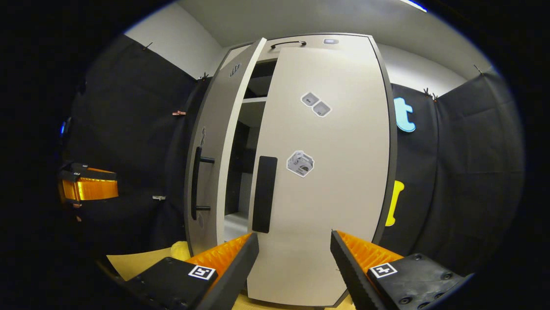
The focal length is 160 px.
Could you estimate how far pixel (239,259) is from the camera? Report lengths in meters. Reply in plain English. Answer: The distance between the lens and pixel (239,259) is 0.090 metres.
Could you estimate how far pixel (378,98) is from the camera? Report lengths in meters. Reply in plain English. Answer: The distance between the lens and pixel (378,98) is 0.252 metres.
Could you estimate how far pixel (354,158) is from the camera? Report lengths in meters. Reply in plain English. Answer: The distance between the lens and pixel (354,158) is 0.250 metres.
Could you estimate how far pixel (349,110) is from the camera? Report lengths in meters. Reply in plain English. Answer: The distance between the lens and pixel (349,110) is 0.266 metres.
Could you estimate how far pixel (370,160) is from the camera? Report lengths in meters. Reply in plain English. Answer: The distance between the lens and pixel (370,160) is 0.241 metres.
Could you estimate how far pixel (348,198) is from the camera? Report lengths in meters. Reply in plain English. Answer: The distance between the lens and pixel (348,198) is 0.241 metres.
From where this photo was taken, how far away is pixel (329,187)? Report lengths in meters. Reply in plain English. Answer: Along the camera's viewing axis, pixel (329,187) is 0.254 metres out.
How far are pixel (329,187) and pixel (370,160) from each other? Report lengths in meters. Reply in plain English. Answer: The segment joining pixel (329,187) and pixel (370,160) has a length of 0.094 metres.
